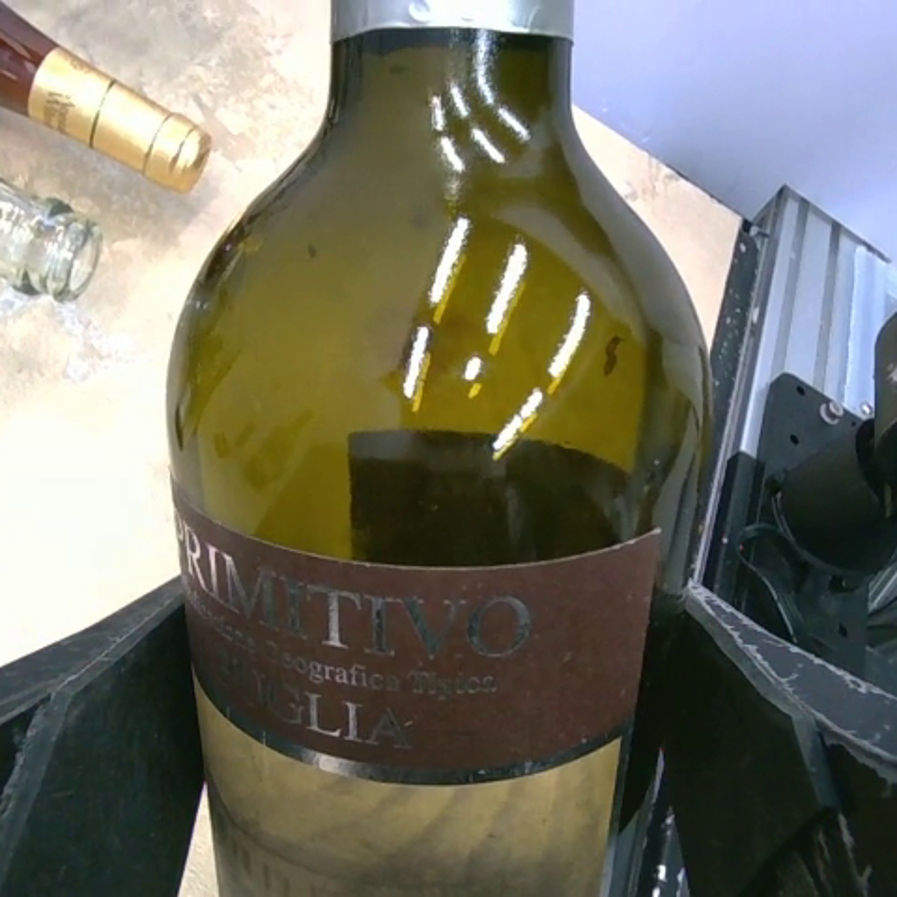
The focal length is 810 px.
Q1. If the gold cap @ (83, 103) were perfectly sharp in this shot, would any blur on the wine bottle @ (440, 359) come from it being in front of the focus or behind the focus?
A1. In front of the focus.

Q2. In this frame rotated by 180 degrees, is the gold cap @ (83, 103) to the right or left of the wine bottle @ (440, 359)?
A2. Right.

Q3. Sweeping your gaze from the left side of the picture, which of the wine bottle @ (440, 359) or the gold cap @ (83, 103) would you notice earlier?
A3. The gold cap.

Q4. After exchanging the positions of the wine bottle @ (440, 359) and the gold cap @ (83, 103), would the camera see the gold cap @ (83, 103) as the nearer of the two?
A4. Yes.

